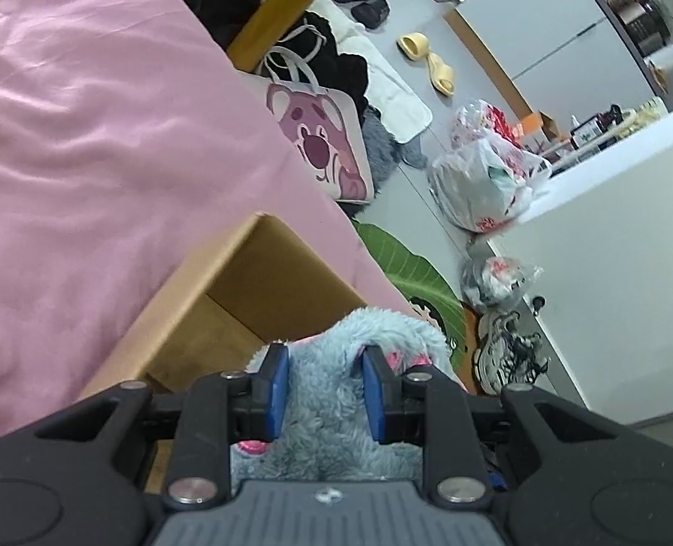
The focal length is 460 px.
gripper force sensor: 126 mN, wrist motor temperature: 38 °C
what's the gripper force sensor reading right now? 126 mN
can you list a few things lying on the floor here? yellow slippers, plastic bags, a pair of shoes, a green leaf-shaped mat
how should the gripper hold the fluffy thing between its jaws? gently, with a light squeeze
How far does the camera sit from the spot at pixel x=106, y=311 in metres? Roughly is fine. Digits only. 0.24
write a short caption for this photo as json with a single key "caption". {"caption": "a gripper holding a fluffy light-blue item by an open cardboard box and a pink bedsheet"}
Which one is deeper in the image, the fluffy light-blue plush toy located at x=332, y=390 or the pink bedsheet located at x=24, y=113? pink bedsheet
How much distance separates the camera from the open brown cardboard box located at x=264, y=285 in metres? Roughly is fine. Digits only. 0.26
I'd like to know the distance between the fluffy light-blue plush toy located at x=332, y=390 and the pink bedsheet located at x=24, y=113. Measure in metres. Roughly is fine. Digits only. 0.25
